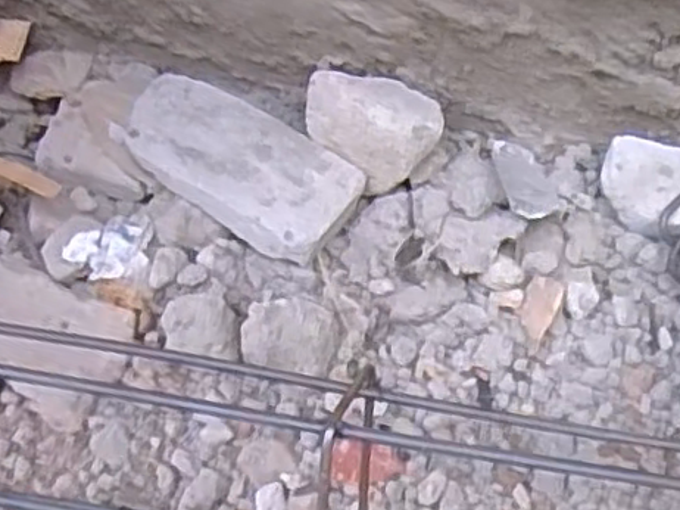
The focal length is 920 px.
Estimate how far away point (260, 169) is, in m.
0.57
